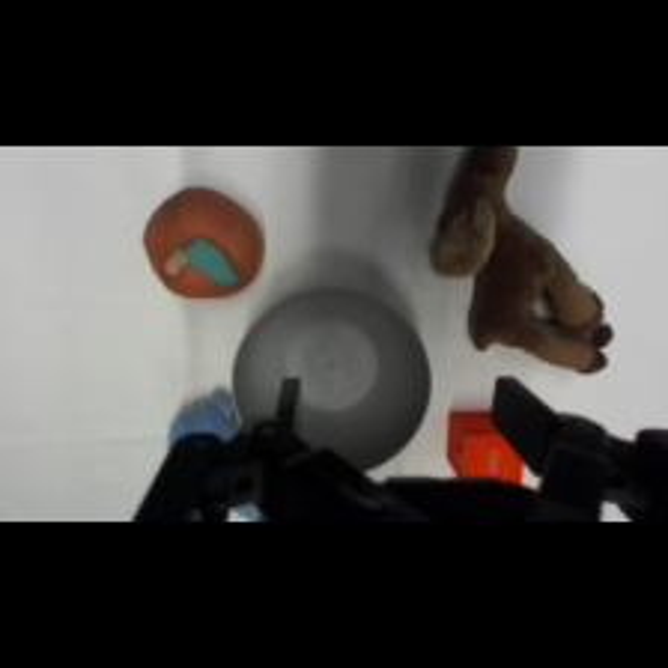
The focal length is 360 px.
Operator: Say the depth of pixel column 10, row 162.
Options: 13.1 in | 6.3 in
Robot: 13.1 in
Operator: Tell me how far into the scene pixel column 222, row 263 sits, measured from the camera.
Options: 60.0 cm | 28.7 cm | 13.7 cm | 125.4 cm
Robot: 28.7 cm
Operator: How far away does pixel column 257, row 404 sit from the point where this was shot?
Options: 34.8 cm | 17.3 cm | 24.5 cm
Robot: 34.8 cm
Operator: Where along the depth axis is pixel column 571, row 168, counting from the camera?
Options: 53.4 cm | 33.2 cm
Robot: 33.2 cm
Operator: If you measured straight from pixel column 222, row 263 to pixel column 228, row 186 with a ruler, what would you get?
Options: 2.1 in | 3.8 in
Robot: 3.8 in
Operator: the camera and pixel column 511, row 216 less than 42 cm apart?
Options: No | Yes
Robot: Yes
